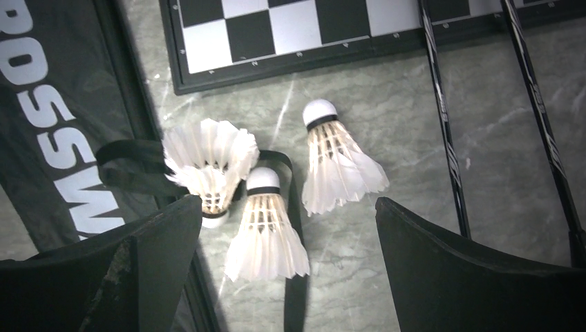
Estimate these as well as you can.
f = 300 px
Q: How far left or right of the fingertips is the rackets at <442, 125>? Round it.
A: right by 11 cm
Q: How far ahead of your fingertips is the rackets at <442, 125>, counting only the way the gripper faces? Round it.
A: 8 cm
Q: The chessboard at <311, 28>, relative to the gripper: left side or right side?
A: right
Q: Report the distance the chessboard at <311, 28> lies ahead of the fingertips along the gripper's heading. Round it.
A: 14 cm
